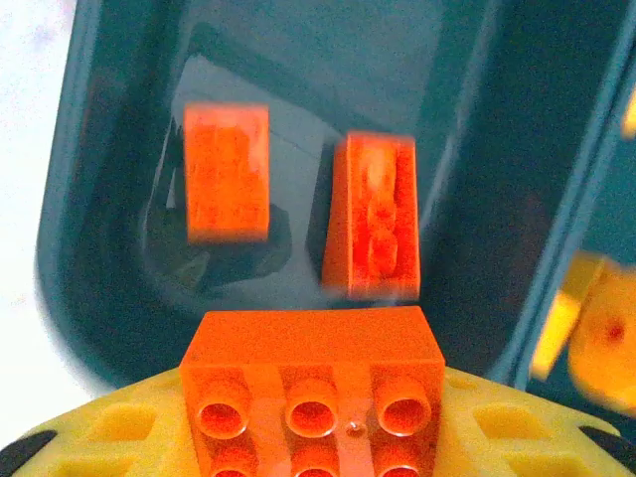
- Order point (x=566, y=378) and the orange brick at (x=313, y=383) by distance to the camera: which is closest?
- The orange brick at (x=313, y=383)
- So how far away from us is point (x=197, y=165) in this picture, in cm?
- Approximately 14.6 cm
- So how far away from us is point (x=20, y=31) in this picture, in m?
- Approximately 0.144 m
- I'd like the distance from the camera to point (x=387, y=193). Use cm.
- Approximately 16.6 cm
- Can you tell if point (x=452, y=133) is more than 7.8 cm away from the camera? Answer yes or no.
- Yes
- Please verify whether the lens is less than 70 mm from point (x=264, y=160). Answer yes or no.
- No
